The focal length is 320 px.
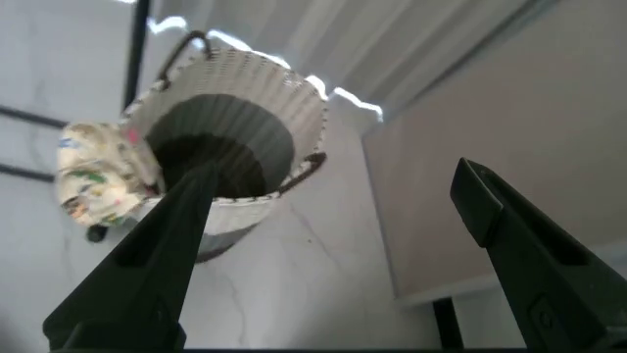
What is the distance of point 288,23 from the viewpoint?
1285mm

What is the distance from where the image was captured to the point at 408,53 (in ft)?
4.673

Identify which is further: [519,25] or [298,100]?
[519,25]

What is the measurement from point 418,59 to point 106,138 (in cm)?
138.9

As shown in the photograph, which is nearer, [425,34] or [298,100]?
[298,100]

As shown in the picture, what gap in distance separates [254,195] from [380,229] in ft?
2.086

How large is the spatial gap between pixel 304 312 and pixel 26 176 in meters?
0.830

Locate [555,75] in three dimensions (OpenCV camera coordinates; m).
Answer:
(0.781, -0.322, 0.991)

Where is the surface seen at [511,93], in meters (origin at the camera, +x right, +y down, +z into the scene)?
(0.698, -0.290, 1.085)

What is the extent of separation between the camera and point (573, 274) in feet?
0.366

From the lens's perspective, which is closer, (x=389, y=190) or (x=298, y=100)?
(x=298, y=100)

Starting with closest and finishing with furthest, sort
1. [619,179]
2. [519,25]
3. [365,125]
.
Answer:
1. [619,179]
2. [519,25]
3. [365,125]

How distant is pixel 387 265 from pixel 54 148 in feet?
3.830

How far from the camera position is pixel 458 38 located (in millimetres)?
1369

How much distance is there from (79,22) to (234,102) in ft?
2.168

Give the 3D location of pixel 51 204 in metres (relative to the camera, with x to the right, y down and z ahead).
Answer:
(-0.634, 0.066, 0.764)

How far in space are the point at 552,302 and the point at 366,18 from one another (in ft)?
4.401

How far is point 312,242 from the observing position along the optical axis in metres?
1.129

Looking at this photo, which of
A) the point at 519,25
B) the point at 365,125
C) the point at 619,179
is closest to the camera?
the point at 619,179

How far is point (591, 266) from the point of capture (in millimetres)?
115

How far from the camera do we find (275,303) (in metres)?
0.959

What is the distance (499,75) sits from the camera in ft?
3.723

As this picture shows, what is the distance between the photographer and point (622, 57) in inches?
34.37
